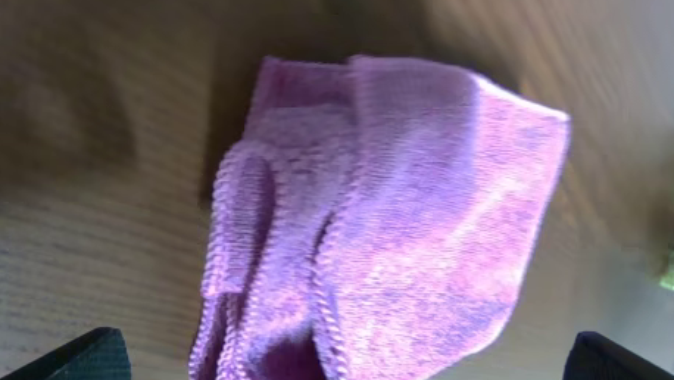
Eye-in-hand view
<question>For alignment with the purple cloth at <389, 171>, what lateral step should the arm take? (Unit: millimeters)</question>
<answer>Right 14 mm</answer>
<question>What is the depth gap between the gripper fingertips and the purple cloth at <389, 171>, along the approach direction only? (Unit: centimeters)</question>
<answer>5 cm</answer>
